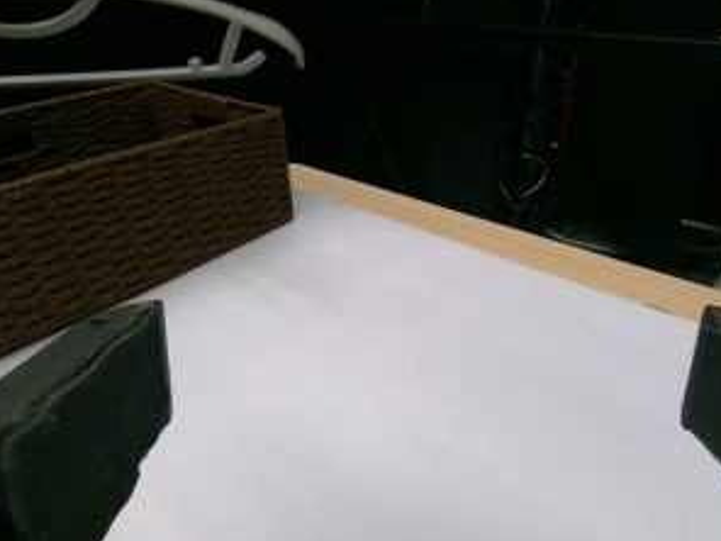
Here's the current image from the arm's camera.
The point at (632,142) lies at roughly 141.9 cm from the camera.
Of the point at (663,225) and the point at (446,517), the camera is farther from the point at (663,225).
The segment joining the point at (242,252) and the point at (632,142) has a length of 127.1 cm.
